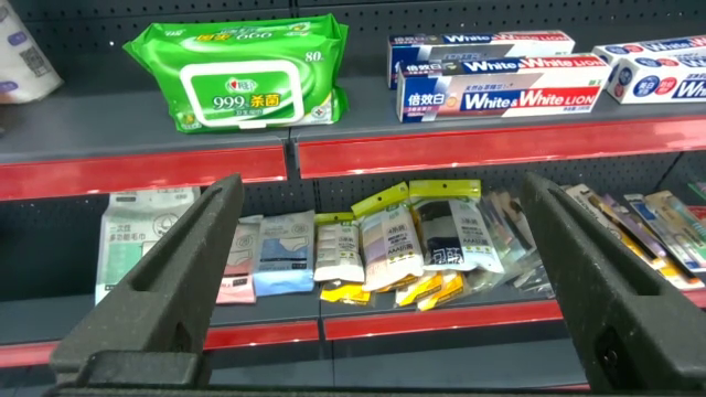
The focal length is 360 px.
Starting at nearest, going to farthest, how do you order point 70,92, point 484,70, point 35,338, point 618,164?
point 484,70, point 70,92, point 35,338, point 618,164

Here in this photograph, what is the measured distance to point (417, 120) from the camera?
413mm

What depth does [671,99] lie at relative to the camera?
440 millimetres

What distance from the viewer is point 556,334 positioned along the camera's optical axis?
36.67 inches

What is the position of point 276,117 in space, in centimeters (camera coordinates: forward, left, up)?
(39.7, 8.4, 9.5)

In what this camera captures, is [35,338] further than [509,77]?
Yes

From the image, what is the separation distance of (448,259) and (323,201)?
0.310 m

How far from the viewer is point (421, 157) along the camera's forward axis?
41.0 cm

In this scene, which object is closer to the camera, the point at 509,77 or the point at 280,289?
the point at 509,77

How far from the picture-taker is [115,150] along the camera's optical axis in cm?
39.8

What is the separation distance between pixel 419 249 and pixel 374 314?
5.95 inches

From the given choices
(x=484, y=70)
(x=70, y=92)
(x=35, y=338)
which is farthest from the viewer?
(x=35, y=338)

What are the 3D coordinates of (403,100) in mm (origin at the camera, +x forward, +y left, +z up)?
(395, -56, 113)

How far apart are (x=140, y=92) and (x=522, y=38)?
1.667 ft

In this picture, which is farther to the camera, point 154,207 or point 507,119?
point 154,207

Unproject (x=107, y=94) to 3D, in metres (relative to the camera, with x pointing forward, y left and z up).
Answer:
(0.491, 0.337, 0.151)

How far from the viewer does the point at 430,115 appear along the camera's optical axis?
41.0 cm

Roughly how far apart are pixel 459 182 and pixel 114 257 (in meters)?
0.724

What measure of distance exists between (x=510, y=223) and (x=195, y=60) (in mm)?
669

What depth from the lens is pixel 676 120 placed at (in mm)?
425

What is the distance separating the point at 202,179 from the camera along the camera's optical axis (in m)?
0.404

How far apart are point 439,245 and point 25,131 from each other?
63.5cm

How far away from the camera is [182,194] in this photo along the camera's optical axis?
729mm
